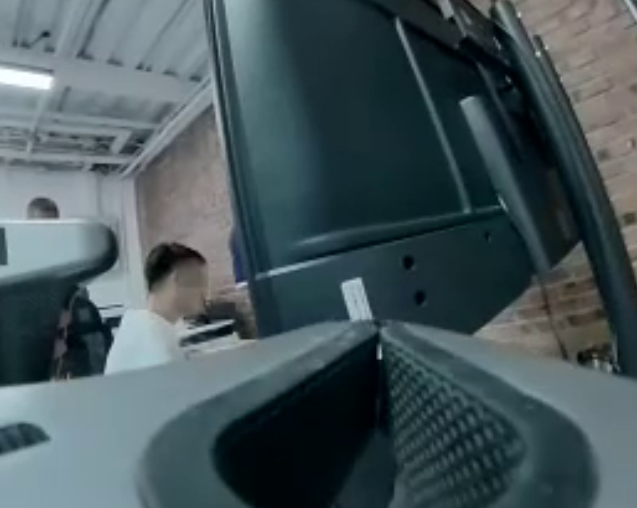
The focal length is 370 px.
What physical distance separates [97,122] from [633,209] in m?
3.99

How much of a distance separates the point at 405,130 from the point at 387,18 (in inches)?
7.49

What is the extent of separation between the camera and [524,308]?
1.31 metres

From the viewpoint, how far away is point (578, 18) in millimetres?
938

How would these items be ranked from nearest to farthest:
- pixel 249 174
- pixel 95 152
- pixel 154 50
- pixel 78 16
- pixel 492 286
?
pixel 249 174
pixel 492 286
pixel 78 16
pixel 154 50
pixel 95 152

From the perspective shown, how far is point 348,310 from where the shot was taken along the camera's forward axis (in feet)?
0.91

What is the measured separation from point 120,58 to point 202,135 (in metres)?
0.89

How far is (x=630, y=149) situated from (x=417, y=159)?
1066 millimetres

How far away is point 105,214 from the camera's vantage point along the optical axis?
13.381ft

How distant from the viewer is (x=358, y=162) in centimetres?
33.5

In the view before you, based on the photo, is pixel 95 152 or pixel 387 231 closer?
pixel 387 231

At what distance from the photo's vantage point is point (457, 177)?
0.43m

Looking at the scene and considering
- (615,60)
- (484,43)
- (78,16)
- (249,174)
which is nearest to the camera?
(249,174)

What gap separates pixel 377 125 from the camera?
368 mm

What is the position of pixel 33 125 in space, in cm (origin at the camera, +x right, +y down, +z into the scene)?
(-245.1, -92.0, 272.6)

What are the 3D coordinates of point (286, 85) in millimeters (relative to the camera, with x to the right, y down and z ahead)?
(-32, -145, 307)

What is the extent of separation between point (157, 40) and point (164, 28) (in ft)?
0.56

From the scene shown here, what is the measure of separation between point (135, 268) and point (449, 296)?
4362 mm

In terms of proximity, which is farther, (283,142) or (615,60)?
(615,60)

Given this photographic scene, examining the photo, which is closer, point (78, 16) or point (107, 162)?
point (78, 16)

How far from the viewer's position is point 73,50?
7.475 ft

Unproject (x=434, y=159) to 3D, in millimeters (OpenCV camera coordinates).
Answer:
(136, -107, 415)

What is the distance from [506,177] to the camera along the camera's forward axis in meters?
0.50
